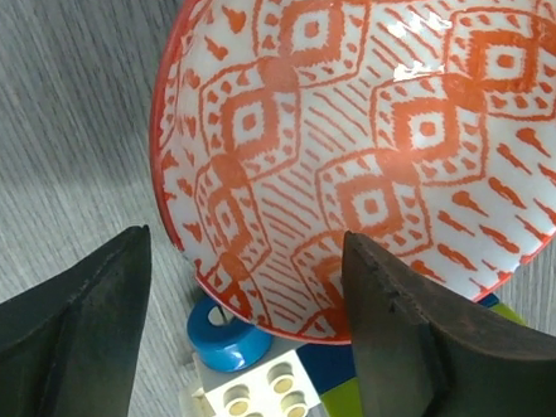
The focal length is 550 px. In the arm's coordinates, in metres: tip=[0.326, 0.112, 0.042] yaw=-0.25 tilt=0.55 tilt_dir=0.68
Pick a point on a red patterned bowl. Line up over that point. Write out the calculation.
Red patterned bowl: at (400, 66)
Going straight down, the gripper lands at: (244, 241)
Error right in the picture ~ 0.052 m
Error up in the picture ~ 0.041 m
Picture right, in the arm's axes = (cos(yaw), sin(yaw)) = (cos(-0.25), sin(-0.25)) = (0.969, -0.247)
Picture up, in the arm's axes = (-sin(yaw), cos(yaw)) = (0.247, 0.969)
Move = error right * picture right + error up * picture up = 0.052 * (0.969, -0.247) + 0.041 * (0.247, 0.969) = (0.061, 0.027) m
Target = tip + move = (0.326, 0.112) + (0.061, 0.027) = (0.387, 0.139) m
Distance to move = sqrt(0.061**2 + 0.027**2) = 0.067 m
Already lined up (within 0.02 m)? 0.067 >= 0.02, so no
